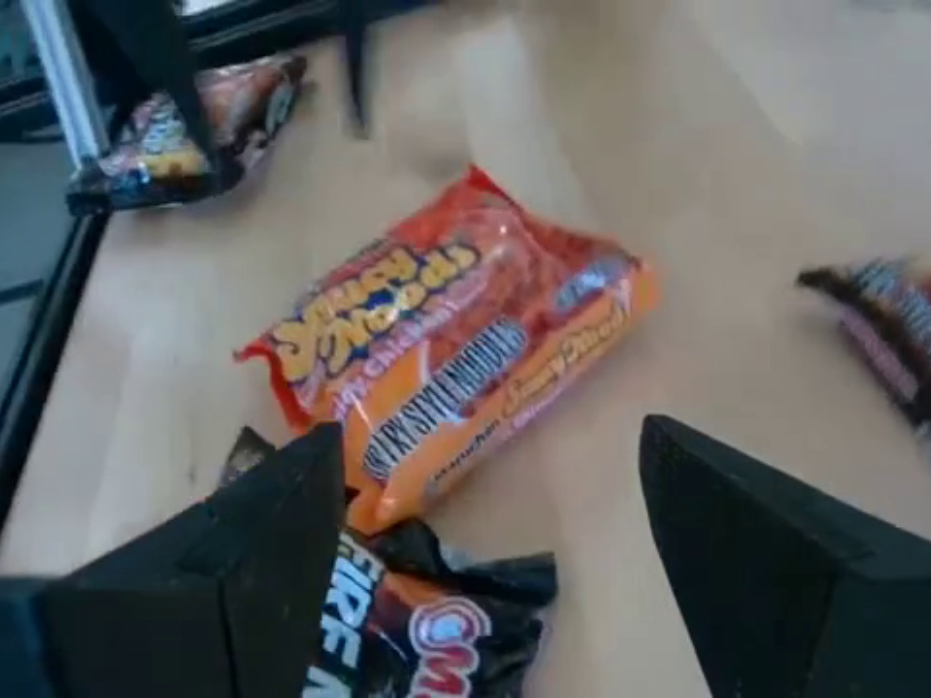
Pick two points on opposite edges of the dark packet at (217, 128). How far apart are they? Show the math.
Actual size ≈ 16.2 cm
Endpoints: (68, 204), (301, 87)
Size in pixels = √((301 − 68)² + (204 − 87)²) = 261 px
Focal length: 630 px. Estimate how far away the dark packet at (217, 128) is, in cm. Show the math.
Distance from the camera = focal length × actual size / size in pixels = 630 × 16.2 / 261 = 39.1 cm
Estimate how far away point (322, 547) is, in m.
0.082
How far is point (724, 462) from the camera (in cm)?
8.6
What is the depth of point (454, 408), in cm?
20.1
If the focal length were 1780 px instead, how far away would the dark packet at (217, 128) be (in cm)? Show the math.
Distance from the camera = focal length × actual size / size in pixels = 1780 × 16.2 / 261 = 110.5 cm
